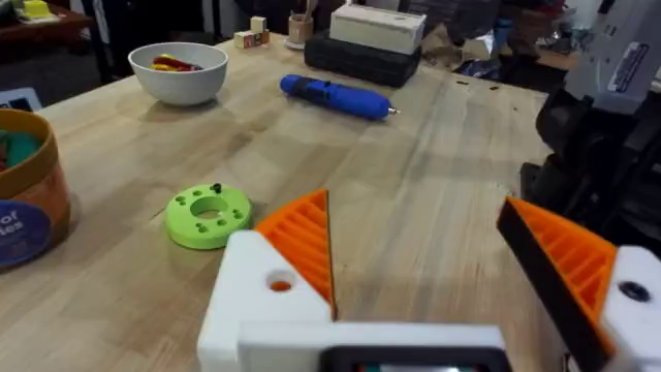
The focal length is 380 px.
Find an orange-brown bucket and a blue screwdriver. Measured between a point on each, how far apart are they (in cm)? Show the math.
Orange-brown bucket: at (21, 196), depth ≈ 30.6 cm
Blue screwdriver: at (336, 98), depth ≈ 64.8 cm
Gap in the image plane ≈ 31.0 cm
Depth gap = 64.8 - 30.6 = 34.2 cm
Total distance = sqrt(gap in the image plane^2 + depth gap^2) = sqrt(31.0^2 + 34.2^2) = 46.2 cm
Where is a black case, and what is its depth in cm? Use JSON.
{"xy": [360, 57], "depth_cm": 78.1}
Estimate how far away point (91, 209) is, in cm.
40.6
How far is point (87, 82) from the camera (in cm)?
276.6
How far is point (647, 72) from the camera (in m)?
0.330
